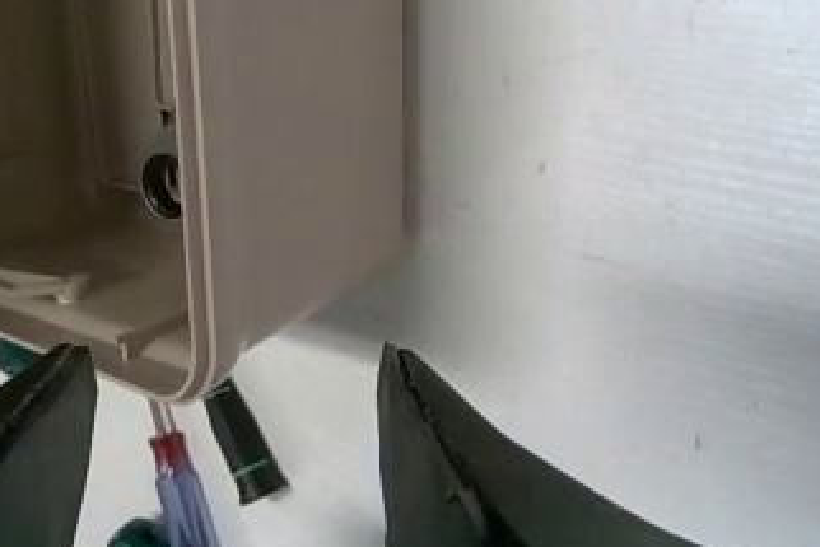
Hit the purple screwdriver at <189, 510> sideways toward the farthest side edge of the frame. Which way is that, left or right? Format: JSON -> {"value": "right"}
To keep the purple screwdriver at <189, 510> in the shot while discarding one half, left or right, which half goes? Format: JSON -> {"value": "right"}
